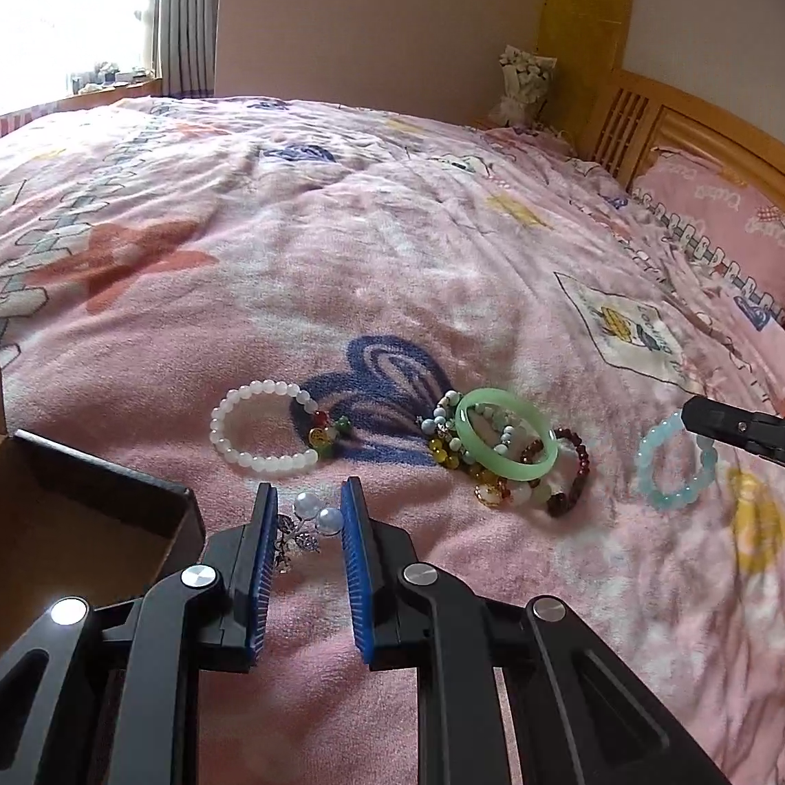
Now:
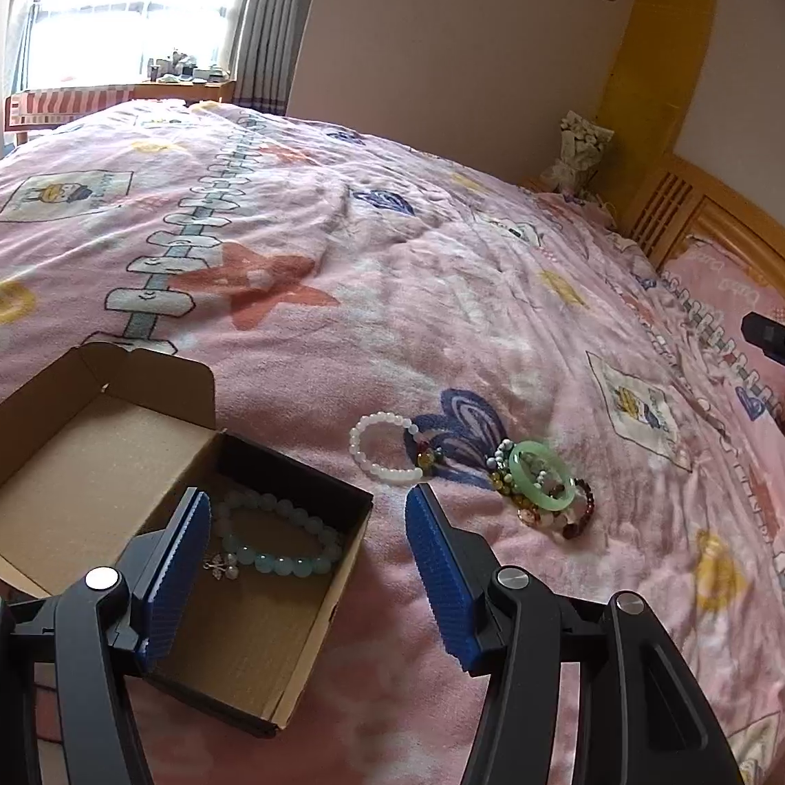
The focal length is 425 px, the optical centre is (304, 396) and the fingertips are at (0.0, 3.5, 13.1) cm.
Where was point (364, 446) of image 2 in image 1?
[230, 430]
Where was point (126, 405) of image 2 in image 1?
out of view
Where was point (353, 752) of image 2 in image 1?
out of view
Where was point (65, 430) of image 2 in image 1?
out of view
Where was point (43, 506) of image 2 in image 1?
out of view
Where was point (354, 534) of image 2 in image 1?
[166, 550]
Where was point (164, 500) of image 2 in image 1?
out of view
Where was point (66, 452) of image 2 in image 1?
out of view
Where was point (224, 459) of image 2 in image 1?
[36, 470]
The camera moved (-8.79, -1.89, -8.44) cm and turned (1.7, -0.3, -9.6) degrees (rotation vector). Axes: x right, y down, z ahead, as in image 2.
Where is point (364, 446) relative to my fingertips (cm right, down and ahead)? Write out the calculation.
In image 1: (230, 430)
Lens distortion: small
With the camera's turn undone = (230, 430) rotated by (-1.7, 0.3, 9.6) degrees = (226, 430)
Parallax in x = 226 − 364 = -138 px
Pixels from centre = 226 − 304 = -78 px
Depth = (focal length × move right − pixels from centre × move ahead) / parallax = (425 × (-8.79) − (-78) × (-8.44)) / (-138) = (-3735.75 − 658.32) / (-138) = -4394.07 / (-138) = 31.8 cm
Right of the camera = (x − centre x) × depth / focal length = (364 − 304) × 31.8 / 425 = 4.5 cm
Down from the camera = (y − centre y) × depth / focal length = (446 − 396) × 31.8 / 425 = 3.7 cm
From the fingertips = (right, down, depth) − fingertips = (4.5, 3.7, 31.8) − (0.0, 3.5, 13.1) = (4.5, 0.2, 18.7) cm
Is that point where the fingertips would close? no
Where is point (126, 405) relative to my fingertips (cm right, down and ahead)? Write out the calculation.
In image 1: out of view, so can't triangulate
Depth ≈ 26.9 cm
Right of the camera ≈ -12.0 cm
Down from the camera ≈ 0.6 cm
From the fingertips = (right, down, depth) − fingertips = (-12.0, 0.6, 26.9) − (0.0, 3.5, 13.1) = (-12.0, -2.9, 13.8) cm
Is that point where the fingertips would close? no
